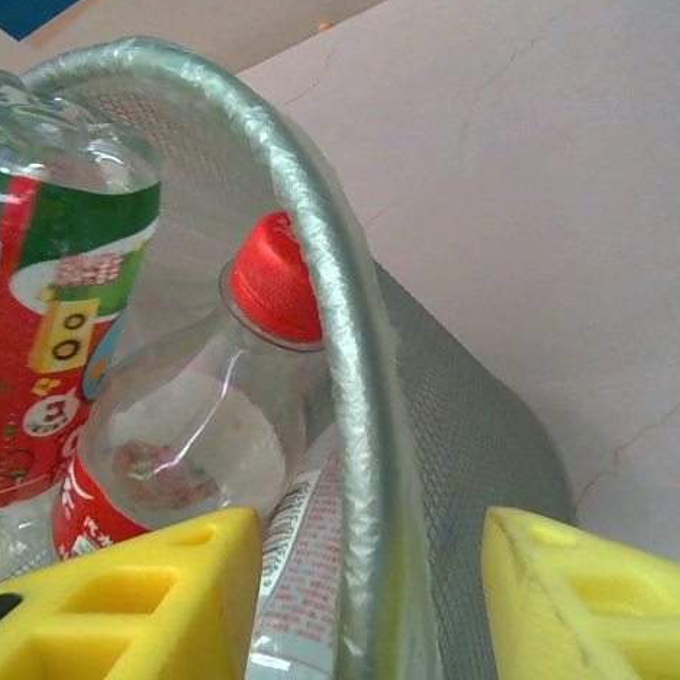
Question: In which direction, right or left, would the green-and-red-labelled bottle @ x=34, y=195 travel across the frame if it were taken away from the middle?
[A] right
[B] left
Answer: B

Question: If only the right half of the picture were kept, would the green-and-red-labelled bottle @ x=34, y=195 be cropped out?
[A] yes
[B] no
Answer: A

